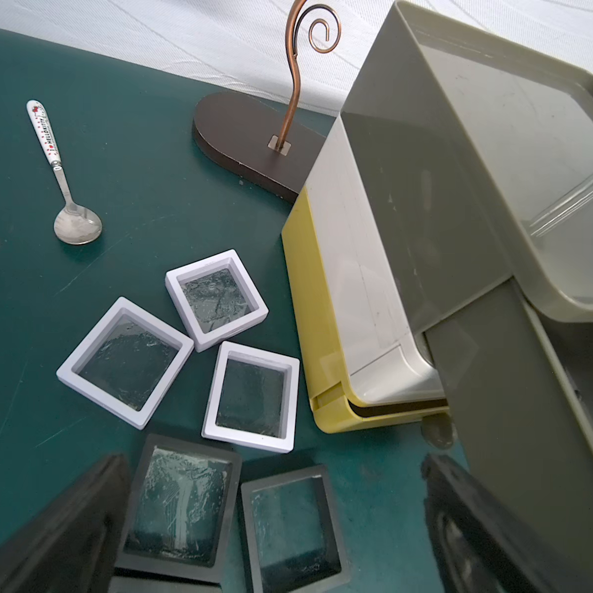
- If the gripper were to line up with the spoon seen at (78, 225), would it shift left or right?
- That's left.
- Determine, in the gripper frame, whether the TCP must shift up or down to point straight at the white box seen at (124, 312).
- You'd move down.
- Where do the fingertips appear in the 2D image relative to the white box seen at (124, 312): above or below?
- In the 2D image, the fingertips are below the white box seen at (124, 312).
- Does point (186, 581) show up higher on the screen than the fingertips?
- No.
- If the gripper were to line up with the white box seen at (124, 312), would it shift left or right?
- That's left.
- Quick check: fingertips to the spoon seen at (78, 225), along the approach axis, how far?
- 21.3 cm.
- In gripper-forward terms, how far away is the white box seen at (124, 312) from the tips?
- Estimated 16.6 cm.
